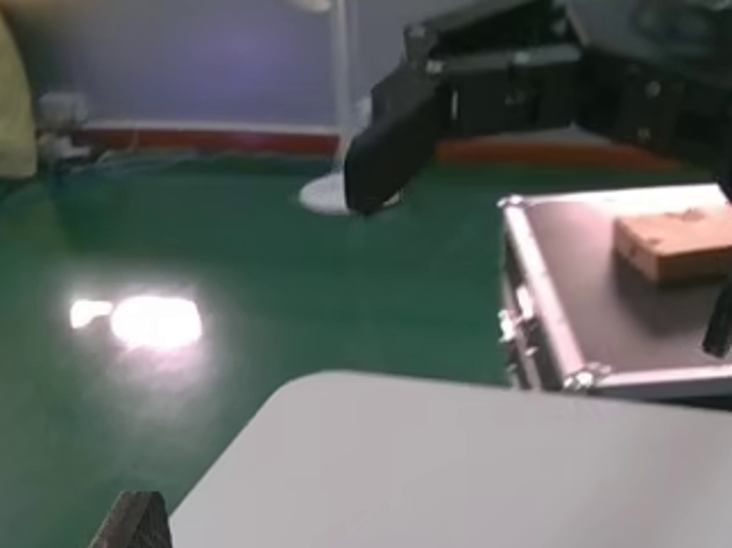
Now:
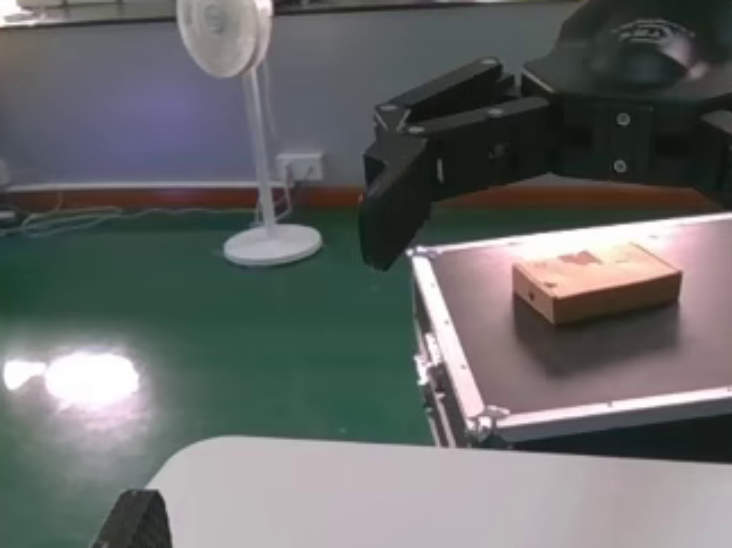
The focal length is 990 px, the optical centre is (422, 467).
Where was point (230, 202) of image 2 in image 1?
[307, 148]
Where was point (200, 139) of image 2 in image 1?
[280, 82]
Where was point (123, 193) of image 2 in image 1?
[200, 135]
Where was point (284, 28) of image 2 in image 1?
out of view
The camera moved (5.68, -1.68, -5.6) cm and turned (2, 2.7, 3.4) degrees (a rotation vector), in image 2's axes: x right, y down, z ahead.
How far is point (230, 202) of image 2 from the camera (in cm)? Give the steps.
Match in image 1: (307, 148)
Lens distortion: small
Without the rotation = (307, 148) rotated by (-2, -2.7, -3.4) degrees = (243, 192)
Parallax in x = 243 − 230 = 13 px
Pixels from centre = 243 − 422 = -179 px
Depth = (focal length × move right − pixels from centre × move ahead) ÷ parallax = (990 × 5.68 − (-179) × (-5.6)) ÷ 13 = (5623.2 − 1002.4) ÷ 13 = 4620.8 ÷ 13 = 355.4 cm
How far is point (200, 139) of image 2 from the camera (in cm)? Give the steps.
Match in image 1: (280, 82)
Lens distortion: small
Without the rotation = (280, 82) rotated by (-2, -2.7, -3.4) degrees = (213, 129)
Parallax in x = 213 − 200 = 13 px
Pixels from centre = 213 − 422 = -209 px
Depth = (focal length × move right − pixels from centre × move ahead) ÷ parallax = (990 × 5.68 − (-209) × (-5.6)) ÷ 13 = (5623.2 − 1170.4) ÷ 13 = 4452.8 ÷ 13 = 342.5 cm
